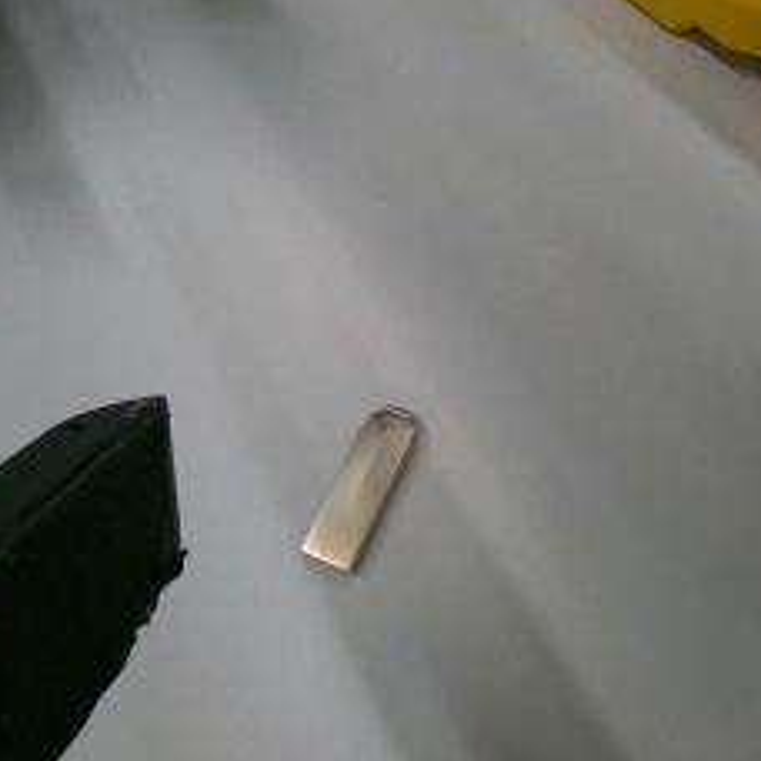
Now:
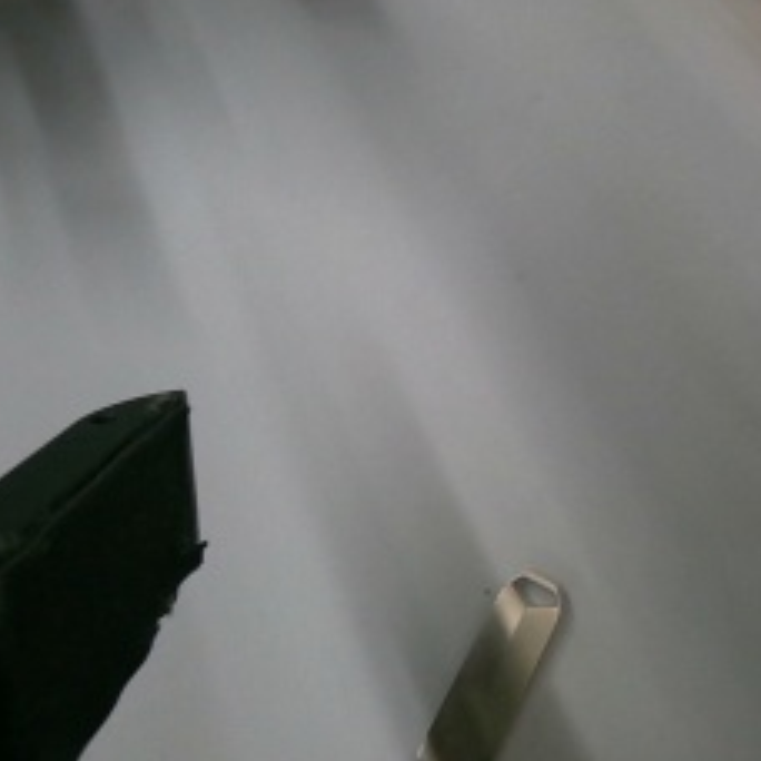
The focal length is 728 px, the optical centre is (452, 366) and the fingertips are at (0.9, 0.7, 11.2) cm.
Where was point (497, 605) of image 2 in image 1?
[363, 432]
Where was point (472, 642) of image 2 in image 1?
[343, 459]
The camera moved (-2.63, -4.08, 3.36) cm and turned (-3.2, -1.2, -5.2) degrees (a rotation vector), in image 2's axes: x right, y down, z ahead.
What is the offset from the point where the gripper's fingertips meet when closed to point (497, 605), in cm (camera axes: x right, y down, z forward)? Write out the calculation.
Same point in image 1: (363, 432)
Lens distortion: small
Without the rotation = (363, 432) rotated by (3.2, 1.2, 5.2) degrees = (375, 384)
Disparity in y = 384 - 605 = -221 px
Pixels from centre = 384 - 366 = 18 px
Depth = (focal length * move down - pixels from centre * move ahead) / disparity = (728 * (-4.08) - 18 * 3.36) / (-221) = (-2970.24 - 60.48) / (-221) = -3030.72 / (-221) = 13.7 cm
Right of the camera = (x - centre x) * depth / focal length = (497 - 452) * 13.7 / 728 = 0.8 cm
Down from the camera = (y - centre y) * depth / focal length = (605 - 366) * 13.7 / 728 = 4.5 cm
From the fingertips = (right, down, depth) - fingertips = (0.8, 4.5, 13.7) - (0.9, 0.7, 11.2) = (-0.1, 3.8, 2.5) cm
Between the fingers? no
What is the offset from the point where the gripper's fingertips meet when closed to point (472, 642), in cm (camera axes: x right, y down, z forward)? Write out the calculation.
Same point in image 1: (343, 459)
Lens distortion: small
Without the rotation = (343, 459) rotated by (3.2, 1.2, 5.2) degrees = (353, 408)
Disparity in y = 408 - 642 = -234 px
Pixels from centre = 408 - 366 = 42 px
Depth = (focal length * move down - pixels from centre * move ahead) / disparity = (728 * (-4.08) - 42 * 3.36) / (-234) = (-2970.24 - 141.12) / (-234) = -3111.36 / (-234) = 13.3 cm
Right of the camera = (x - centre x) * depth / focal length = (472 - 452) * 13.3 / 728 = 0.4 cm
Down from the camera = (y - centre y) * depth / focal length = (642 - 366) * 13.3 / 728 = 5.0 cm
From the fingertips = (right, down, depth) - fingertips = (0.4, 5.0, 13.3) - (0.9, 0.7, 11.2) = (-0.5, 4.3, 2.1) cm
Between the fingers? no
